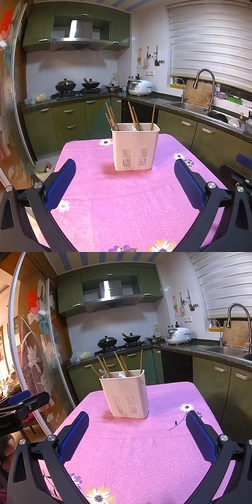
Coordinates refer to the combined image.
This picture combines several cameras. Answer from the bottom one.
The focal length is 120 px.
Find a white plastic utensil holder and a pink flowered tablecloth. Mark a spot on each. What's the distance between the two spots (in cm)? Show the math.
White plastic utensil holder: at (126, 394), depth ~ 37.2 cm
Pink flowered tablecloth: at (137, 446), depth ~ 29.0 cm
Offset across the image ~ 13.8 cm
Depth offset = 37.2 - 29.0 = 8.2 cm
Total distance = sqrt(offset across the image**2 + depth offset**2) = sqrt(13.8**2 + 8.2**2) = 16.1 cm
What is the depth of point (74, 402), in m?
1.545
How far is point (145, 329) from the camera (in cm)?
216.5
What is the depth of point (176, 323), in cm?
161.5
